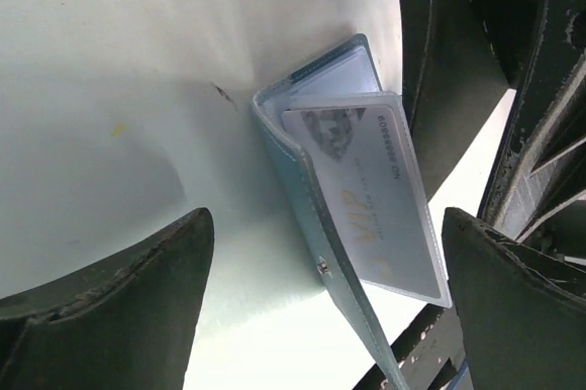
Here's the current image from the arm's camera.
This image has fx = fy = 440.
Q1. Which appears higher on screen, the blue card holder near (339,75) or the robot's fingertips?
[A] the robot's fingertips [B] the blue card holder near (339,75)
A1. B

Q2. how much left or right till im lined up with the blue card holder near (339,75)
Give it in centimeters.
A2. 0.6 cm to the right

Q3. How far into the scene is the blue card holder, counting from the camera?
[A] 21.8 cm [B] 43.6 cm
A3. A

